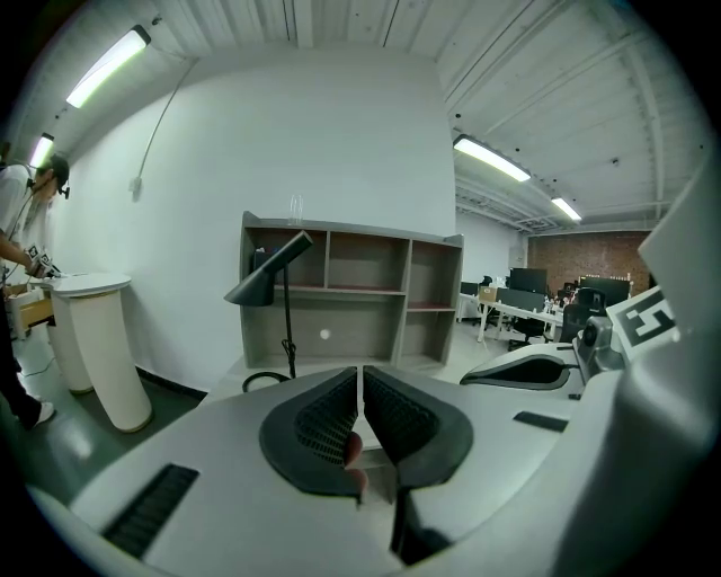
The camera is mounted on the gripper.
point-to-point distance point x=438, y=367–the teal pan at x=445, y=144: Not in this picture.
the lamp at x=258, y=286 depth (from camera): 43cm.
